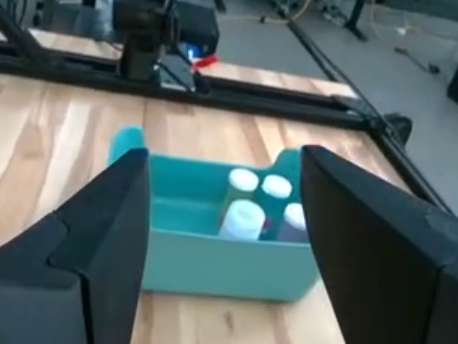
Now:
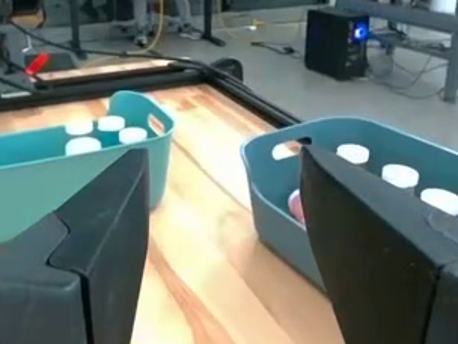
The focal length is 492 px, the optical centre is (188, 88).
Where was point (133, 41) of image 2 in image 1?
[274, 8]
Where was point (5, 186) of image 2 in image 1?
[166, 247]
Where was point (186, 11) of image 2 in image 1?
out of view
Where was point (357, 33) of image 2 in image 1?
out of view
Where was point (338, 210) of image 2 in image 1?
on the gripper
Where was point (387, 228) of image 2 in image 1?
on the gripper
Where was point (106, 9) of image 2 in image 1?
out of view
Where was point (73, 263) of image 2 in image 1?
on the gripper
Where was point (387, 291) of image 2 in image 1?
on the gripper
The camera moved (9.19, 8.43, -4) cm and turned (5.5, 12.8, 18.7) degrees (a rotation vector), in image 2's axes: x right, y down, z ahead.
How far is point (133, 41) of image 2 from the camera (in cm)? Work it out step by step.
Same point in image 1: (274, 8)
Lens distortion: small
Corrected for the turn = (274, 8) rotated by (-5.5, -12.8, -18.7) degrees = (143, 51)
Parallax in x = 143 - 133 = 10 px
Pixels from centre = 143 - 188 = -45 px
Depth = (focal length * move right - pixels from centre * move ahead) / parallax = (492 * 9.19 - (-45) * (-4)) / 10 = (4521.48 - 180) / 10 = 4341.48 / 10 = 434.1 cm
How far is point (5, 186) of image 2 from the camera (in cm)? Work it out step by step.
Same point in image 1: (166, 247)
Lens distortion: small
Corrected for the turn = (166, 247) rotated by (-5.5, -12.8, -18.7) degrees = (116, 322)
Parallax in y = 322 - 186 = 136 px
Pixels from centre = 322 - 88 = 234 px
Depth = (focal length * move down - pixels from centre * move ahead) / parallax = (492 * 8.43 - 234 * (-4)) / 136 = (4147.56 - (-936)) / 136 = 5083.56 / 136 = 37.4 cm
